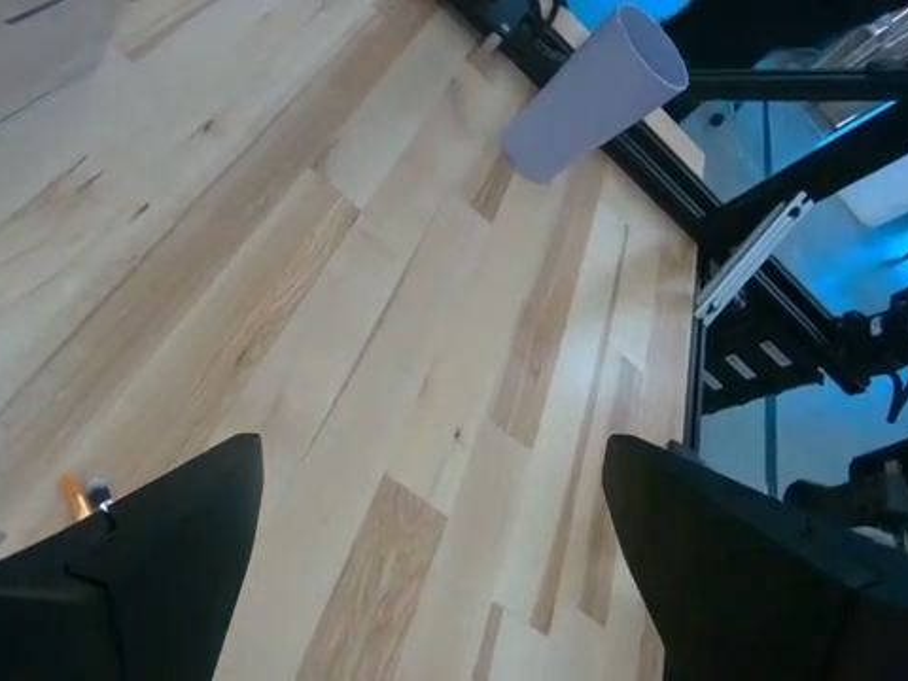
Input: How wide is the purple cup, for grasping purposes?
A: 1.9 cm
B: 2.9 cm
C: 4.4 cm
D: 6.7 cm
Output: D
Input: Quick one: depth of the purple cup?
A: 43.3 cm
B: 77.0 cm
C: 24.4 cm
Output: A
